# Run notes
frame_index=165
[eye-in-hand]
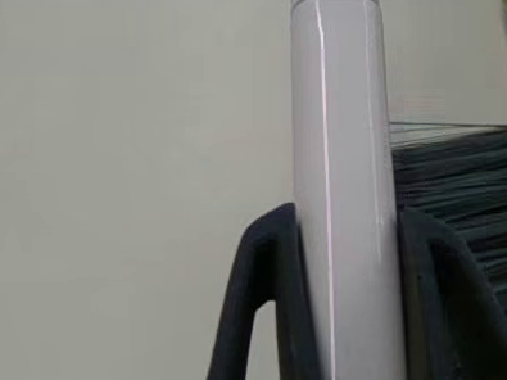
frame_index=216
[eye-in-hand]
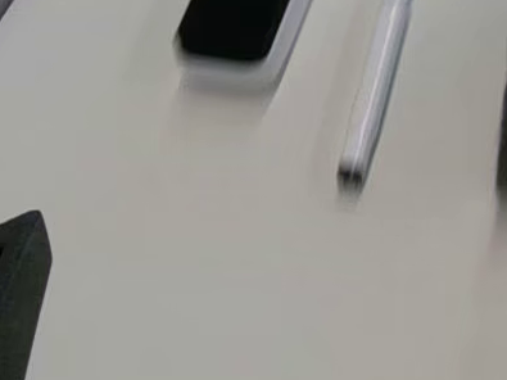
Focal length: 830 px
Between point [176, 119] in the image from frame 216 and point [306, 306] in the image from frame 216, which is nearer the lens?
point [306, 306] in the image from frame 216
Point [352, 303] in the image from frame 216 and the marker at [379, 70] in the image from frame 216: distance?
137 mm
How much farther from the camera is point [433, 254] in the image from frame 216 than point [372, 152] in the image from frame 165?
271 mm
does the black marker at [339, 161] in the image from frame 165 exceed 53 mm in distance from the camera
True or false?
true
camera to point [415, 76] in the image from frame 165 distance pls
259 mm
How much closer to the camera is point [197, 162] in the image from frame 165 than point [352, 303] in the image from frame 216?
139 mm
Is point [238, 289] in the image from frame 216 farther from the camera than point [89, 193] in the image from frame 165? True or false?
true
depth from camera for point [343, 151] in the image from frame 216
441 mm
